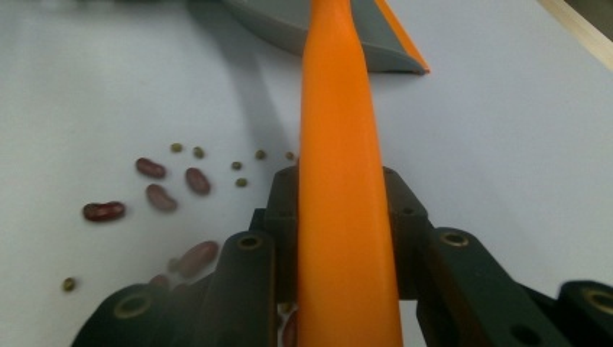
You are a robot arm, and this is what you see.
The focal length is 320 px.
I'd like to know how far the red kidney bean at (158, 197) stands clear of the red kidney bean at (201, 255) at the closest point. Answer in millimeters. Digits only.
20

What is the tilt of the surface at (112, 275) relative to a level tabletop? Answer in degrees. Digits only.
0

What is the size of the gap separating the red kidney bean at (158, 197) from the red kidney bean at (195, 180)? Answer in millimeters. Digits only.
10

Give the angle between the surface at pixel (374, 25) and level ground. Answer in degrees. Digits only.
7

